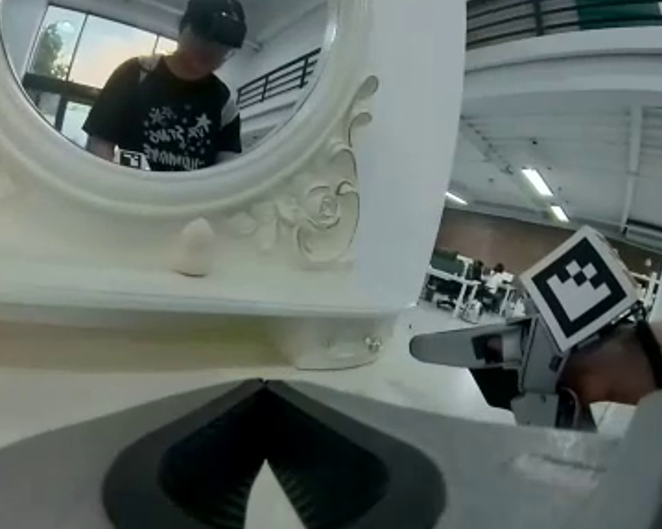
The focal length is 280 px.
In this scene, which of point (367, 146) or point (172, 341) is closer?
point (172, 341)

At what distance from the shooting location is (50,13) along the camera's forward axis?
0.13 metres

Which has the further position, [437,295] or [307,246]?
[437,295]

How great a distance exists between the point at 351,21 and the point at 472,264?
4538 mm

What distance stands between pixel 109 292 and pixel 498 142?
12.432 ft

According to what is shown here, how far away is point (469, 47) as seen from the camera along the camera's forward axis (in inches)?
71.94

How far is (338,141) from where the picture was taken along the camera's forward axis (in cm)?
38.4

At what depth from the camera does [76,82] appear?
0.583 ft

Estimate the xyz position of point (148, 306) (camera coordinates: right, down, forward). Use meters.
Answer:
(-0.136, 0.035, 0.181)

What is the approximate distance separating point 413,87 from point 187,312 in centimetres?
59.8

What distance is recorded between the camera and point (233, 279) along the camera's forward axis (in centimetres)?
29.0

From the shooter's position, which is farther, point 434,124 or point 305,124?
point 434,124

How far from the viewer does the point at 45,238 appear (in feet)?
0.58

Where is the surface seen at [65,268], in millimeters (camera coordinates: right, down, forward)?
(-217, 8, 165)

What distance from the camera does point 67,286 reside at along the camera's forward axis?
0.14 meters

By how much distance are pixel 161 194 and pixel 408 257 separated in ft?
1.78

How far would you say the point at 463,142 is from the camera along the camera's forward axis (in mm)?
2954
